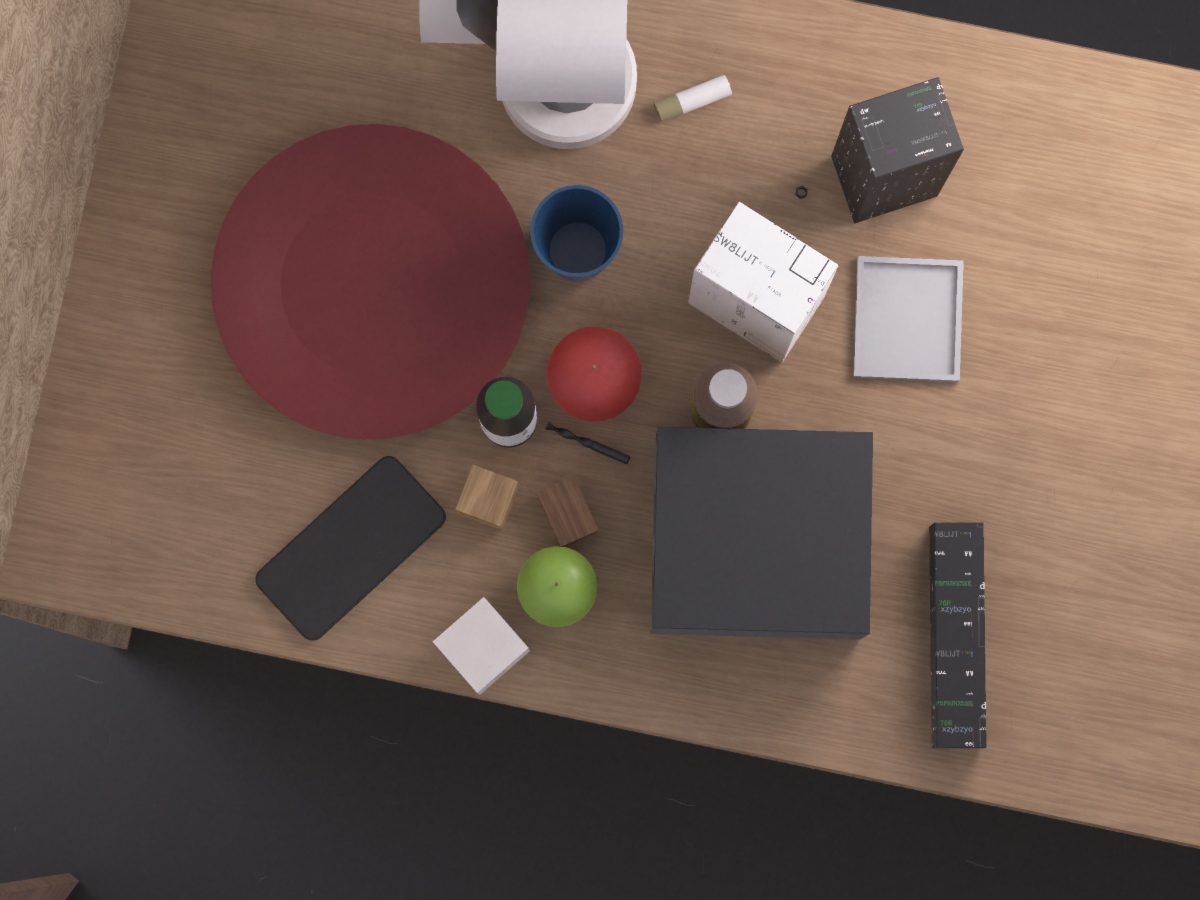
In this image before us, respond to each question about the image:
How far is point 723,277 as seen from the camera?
2.483 meters

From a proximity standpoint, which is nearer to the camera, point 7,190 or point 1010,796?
point 7,190

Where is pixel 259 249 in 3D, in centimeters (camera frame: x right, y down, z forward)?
(-28.8, -17.0, 264.9)

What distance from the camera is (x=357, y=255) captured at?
265.5 centimetres

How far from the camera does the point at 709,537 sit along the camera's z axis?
2.537 metres

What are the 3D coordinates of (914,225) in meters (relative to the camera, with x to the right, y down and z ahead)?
(0.267, -0.191, 2.662)

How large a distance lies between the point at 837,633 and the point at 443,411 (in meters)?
0.381

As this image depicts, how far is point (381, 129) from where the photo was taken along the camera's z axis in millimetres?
2648

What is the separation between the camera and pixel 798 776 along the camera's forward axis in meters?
3.360

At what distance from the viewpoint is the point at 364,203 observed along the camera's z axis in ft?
8.728

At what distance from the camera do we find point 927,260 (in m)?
2.649

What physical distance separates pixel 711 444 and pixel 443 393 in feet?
0.793

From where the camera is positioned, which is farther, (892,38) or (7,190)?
(892,38)

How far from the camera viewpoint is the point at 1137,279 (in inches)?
104.60

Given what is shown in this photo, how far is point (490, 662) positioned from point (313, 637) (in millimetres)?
159

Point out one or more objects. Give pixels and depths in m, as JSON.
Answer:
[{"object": "phone", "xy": [350, 548], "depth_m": 2.624}, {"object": "cube", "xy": [481, 646], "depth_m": 2.568}]

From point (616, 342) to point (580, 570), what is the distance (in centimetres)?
19.1

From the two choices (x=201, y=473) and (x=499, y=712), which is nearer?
(x=201, y=473)
